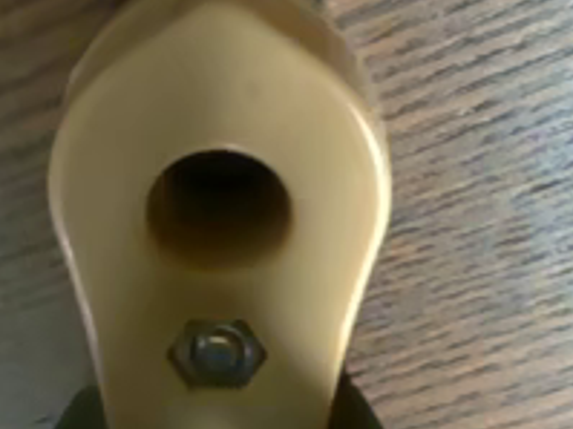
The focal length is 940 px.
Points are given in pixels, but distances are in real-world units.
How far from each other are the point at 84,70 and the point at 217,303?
2.1 cm

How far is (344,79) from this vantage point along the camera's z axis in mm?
70

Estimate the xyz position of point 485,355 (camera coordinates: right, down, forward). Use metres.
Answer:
(0.020, 0.014, 0.099)

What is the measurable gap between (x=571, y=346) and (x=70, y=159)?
0.183ft

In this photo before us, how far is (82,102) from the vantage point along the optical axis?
0.068 meters

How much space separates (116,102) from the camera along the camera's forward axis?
68 mm

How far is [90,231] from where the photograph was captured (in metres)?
0.072

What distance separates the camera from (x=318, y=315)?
2.98 inches

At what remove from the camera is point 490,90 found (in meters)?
0.083

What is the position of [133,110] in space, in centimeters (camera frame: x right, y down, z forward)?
(-1.1, -0.8, 6.8)

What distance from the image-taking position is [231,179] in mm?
79

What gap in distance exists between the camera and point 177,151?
7.0cm

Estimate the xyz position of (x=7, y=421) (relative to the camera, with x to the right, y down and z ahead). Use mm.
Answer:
(-30, 22, 102)

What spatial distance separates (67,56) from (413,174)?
0.033 meters

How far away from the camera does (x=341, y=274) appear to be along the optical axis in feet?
0.245
